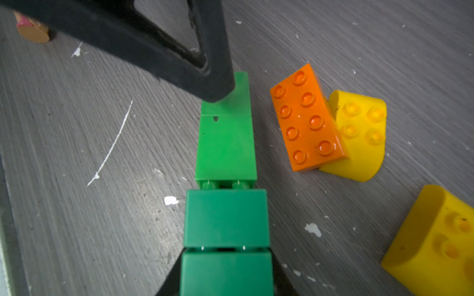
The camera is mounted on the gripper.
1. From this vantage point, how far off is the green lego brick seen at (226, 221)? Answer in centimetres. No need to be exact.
Around 6 cm.
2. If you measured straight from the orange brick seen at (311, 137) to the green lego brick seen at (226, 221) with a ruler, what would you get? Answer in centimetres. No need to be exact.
roughly 8 cm
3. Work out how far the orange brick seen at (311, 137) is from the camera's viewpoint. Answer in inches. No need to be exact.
About 4 in.
